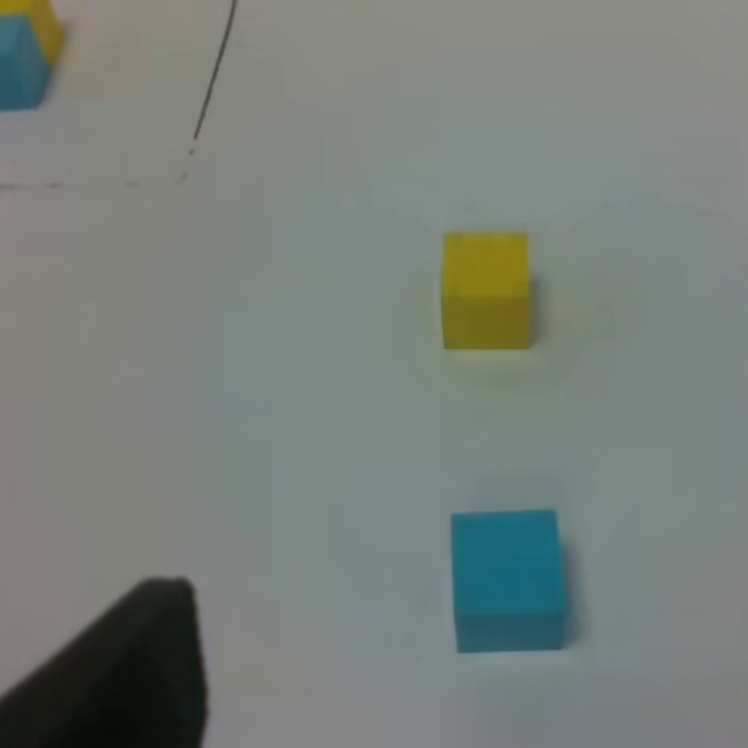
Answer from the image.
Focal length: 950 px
The yellow cube at (486,290) has a depth from the camera of 16.8 inches.
The distance of the yellow cube at (486,290) from the sky-blue cube at (505,582) is about 5.6 inches.
For the sky-blue cube at (505,582), the width is 1.6 inches.
